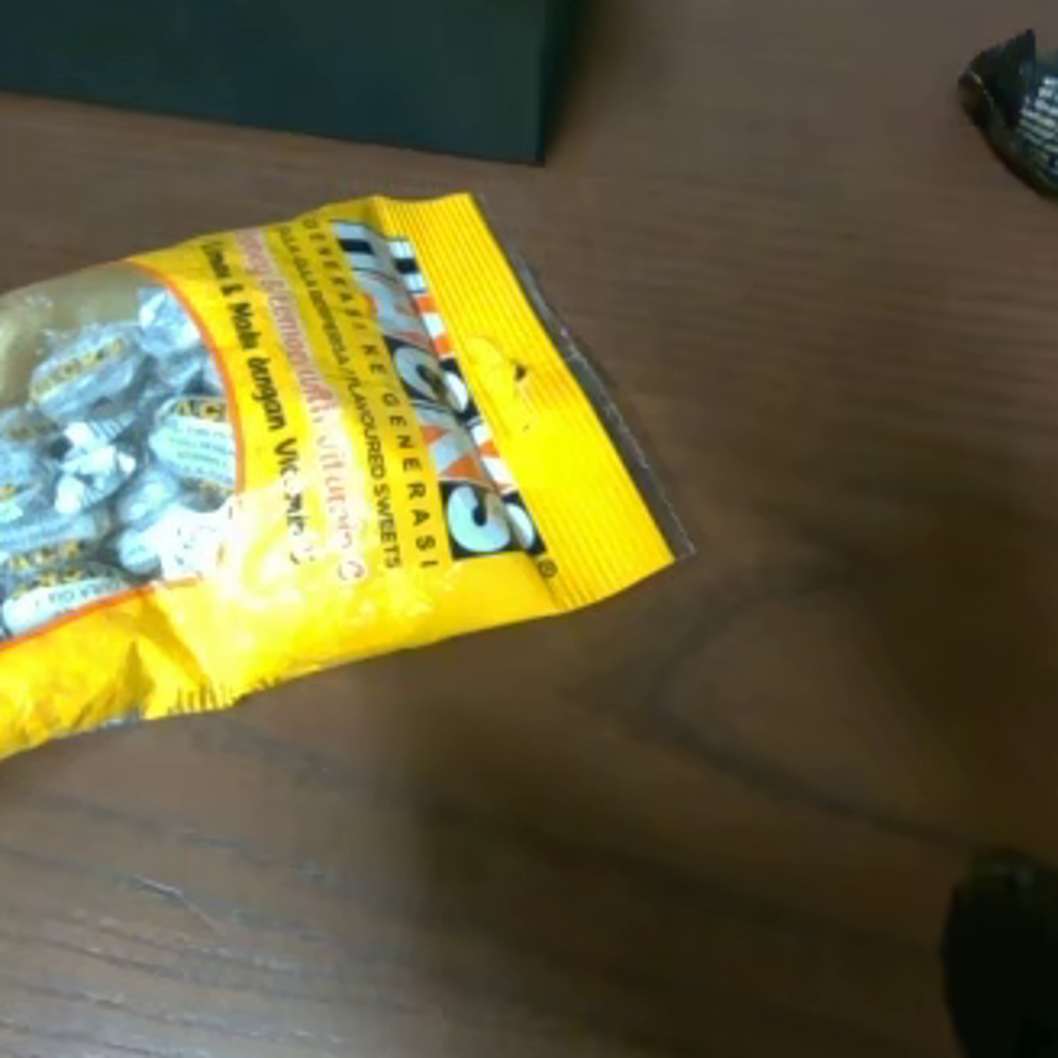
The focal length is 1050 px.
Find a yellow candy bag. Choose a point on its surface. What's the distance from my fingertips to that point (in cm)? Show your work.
Where the fingertips would meet: pixel (430, 931), depth ≈ 9.5 cm
Yellow candy bag: pixel (243, 466), depth ≈ 18.8 cm
Ahead = object depth - fingertip depth = 18.8 - 9.5 = 9.3 cm
Right of the fingertips ≈ -3.4 cm
Down from the fingertips ≈ -4.9 cm
Straight-line distance = sqrt(ahead^2 + right^2 + down^2) = sqrt(9.3^2 + (-3.4)^2 + (-4.9)^2) = 11.0 cm
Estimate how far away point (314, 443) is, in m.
0.188
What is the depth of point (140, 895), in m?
0.196
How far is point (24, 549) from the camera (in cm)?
18.8
